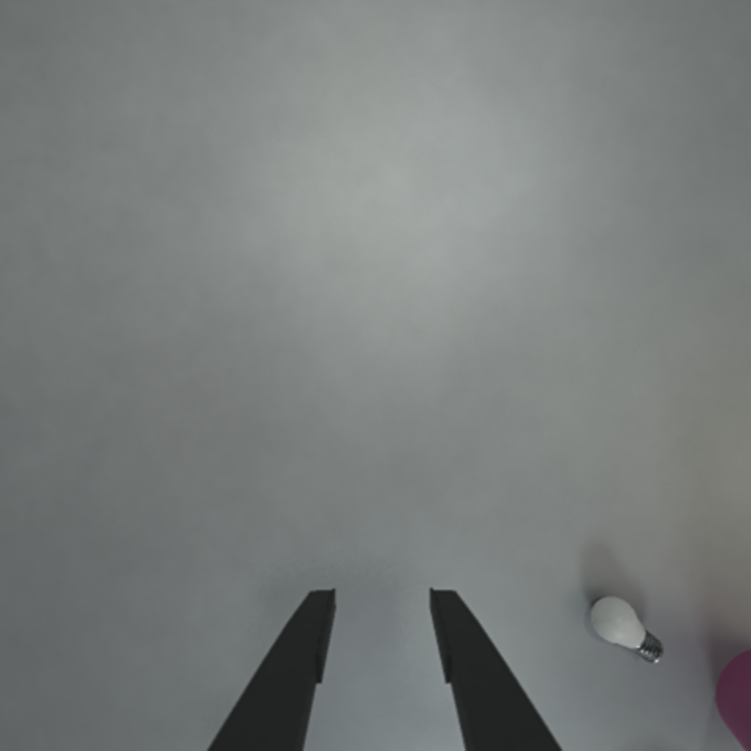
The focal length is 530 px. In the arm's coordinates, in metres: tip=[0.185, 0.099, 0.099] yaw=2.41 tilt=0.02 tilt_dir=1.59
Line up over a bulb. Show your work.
Bulb: pixel (625, 628)
Going straight down, the gripper lands at: (377, 485)
Error right in the image ≈ 0.113 m
Error up in the image ≈ -0.063 m
Image right, in the arm's axes = (cos(yaw), sin(yaw)) = (cos(2.41), sin(2.41)) = (-0.744, 0.668)
Image up, in the arm's axes = (-sin(yaw), cos(yaw)) = (-0.668, -0.744)
Move = error right × image right + error up × image up = 0.113 × (-0.744, 0.668) + (-0.063) × (-0.668, -0.744) = (-0.042, 0.122) m
Goal = tip + move = (0.185, 0.099) + (-0.042, 0.122) = (0.143, 0.221) m
Length of the move = √((-0.042)² + 0.122²) = 0.129 m
Lined up before moving (within 0.02 m)? 0.129 ≥ 0.02, so no
